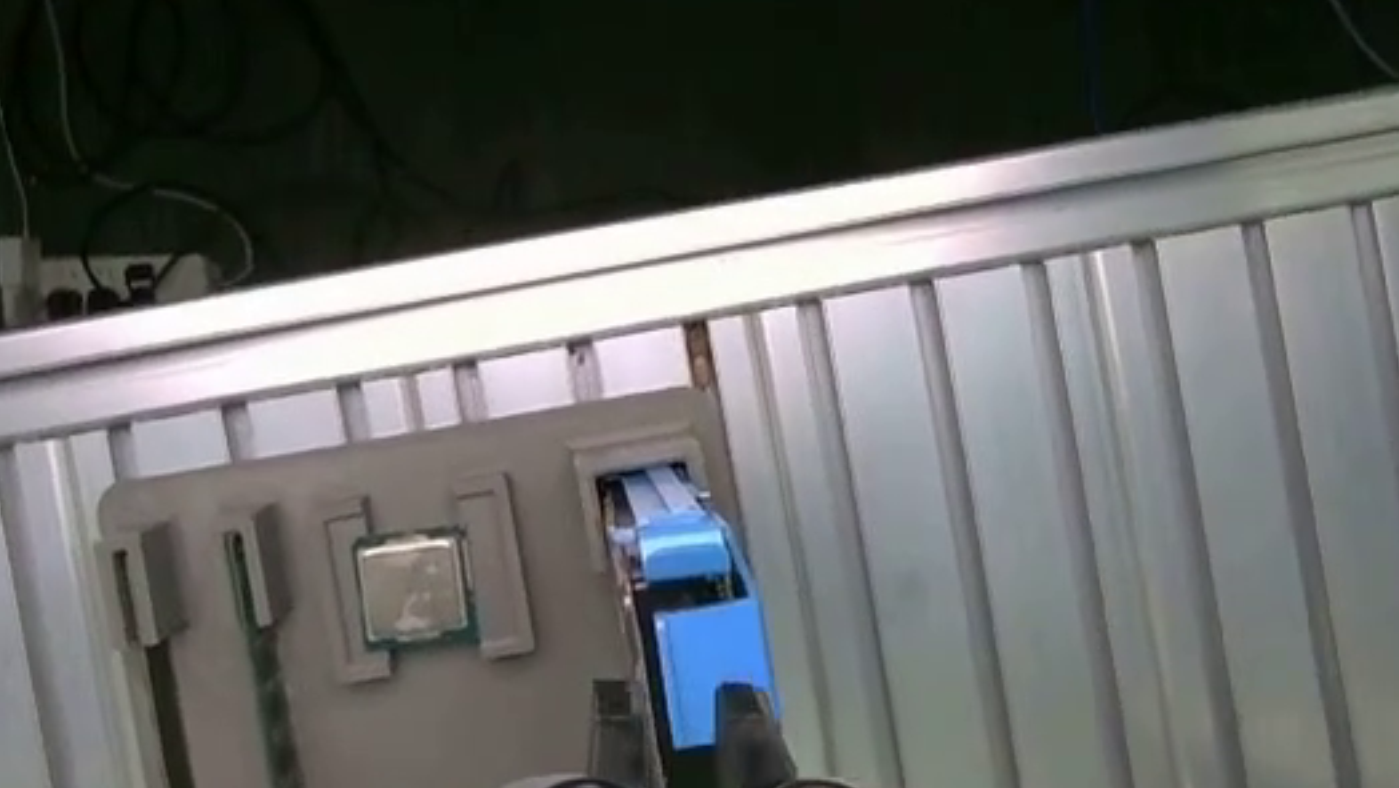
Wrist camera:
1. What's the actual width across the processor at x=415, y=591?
Around 1.4 in, I'd say.
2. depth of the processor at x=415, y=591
13.3 in, roughly.
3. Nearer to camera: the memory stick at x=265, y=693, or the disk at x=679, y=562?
The disk is closer to the camera.
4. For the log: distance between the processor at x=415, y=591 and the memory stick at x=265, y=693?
Around 2.2 in, point to point.
